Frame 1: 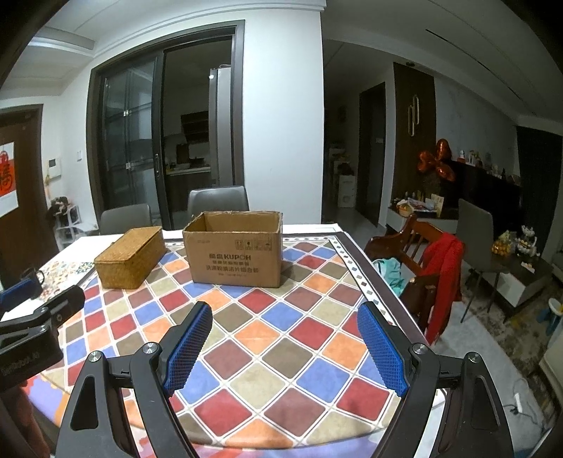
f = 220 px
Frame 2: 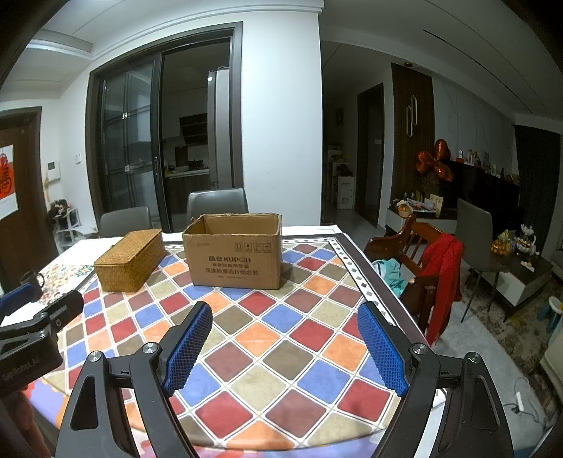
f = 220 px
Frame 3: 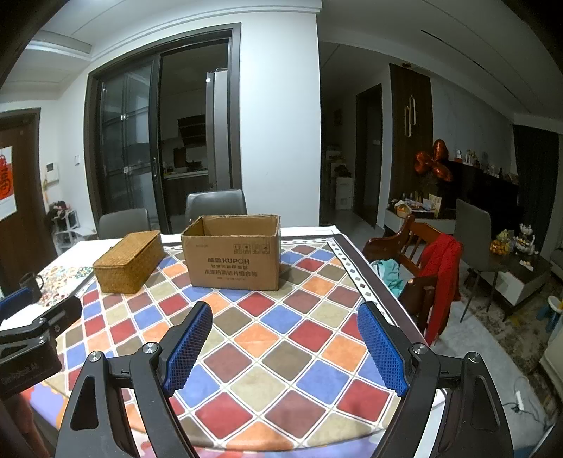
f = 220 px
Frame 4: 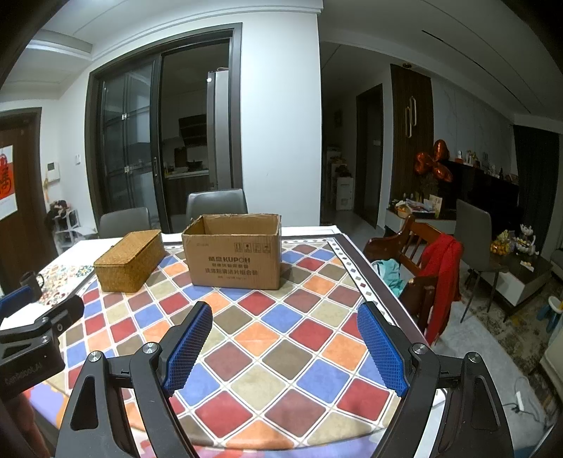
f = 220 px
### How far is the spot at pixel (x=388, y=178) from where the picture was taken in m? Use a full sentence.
The distance from the camera to the spot at pixel (x=388, y=178) is 2.455 m.

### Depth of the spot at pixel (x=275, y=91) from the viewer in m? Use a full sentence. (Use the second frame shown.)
The camera depth at the spot at pixel (x=275, y=91) is 1.301 m.

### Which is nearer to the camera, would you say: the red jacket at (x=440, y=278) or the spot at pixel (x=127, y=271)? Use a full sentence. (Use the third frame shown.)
Of the spot at pixel (x=127, y=271) and the red jacket at (x=440, y=278), the one nearer the lens is the spot at pixel (x=127, y=271).

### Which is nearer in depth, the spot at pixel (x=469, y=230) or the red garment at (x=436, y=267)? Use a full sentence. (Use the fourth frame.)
Between the red garment at (x=436, y=267) and the spot at pixel (x=469, y=230), the nearer to the camera turns out to be the red garment at (x=436, y=267).

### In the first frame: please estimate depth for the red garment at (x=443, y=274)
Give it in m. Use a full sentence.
The distance from the camera to the red garment at (x=443, y=274) is 0.596 m.

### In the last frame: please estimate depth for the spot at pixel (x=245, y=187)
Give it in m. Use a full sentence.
The distance between the lens and the spot at pixel (x=245, y=187) is 1.590 m.

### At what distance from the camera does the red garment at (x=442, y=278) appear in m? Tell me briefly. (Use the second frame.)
The red garment at (x=442, y=278) sits 0.600 m from the camera.

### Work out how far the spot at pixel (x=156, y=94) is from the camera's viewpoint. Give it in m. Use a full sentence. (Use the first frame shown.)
The spot at pixel (x=156, y=94) lies at roughly 1.260 m from the camera.

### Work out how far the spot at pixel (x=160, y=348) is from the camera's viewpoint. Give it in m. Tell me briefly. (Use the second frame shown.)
The spot at pixel (x=160, y=348) sits 0.070 m from the camera.

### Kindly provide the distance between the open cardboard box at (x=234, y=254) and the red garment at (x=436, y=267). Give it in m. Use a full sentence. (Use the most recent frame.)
As the crow flies, the open cardboard box at (x=234, y=254) to the red garment at (x=436, y=267) is 0.683 m.

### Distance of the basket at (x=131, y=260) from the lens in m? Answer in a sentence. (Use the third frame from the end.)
The camera's distance to the basket at (x=131, y=260) comes out to 0.484 m.

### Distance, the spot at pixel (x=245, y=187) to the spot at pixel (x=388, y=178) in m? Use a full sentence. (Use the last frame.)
The vector from the spot at pixel (x=245, y=187) to the spot at pixel (x=388, y=178) has a length of 1.879 m.

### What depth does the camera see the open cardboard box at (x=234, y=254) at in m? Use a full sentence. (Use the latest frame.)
The open cardboard box at (x=234, y=254) is at a depth of 0.491 m.

